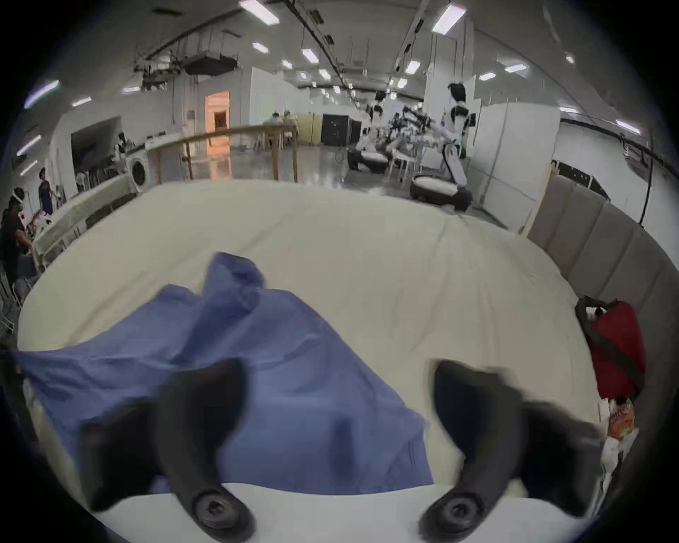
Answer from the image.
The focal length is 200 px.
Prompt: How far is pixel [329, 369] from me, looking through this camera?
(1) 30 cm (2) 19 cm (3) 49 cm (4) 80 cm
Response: 2

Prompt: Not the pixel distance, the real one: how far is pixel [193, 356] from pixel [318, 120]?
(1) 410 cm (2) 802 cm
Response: 2

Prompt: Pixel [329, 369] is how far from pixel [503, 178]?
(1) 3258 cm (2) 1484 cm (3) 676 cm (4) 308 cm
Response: 4

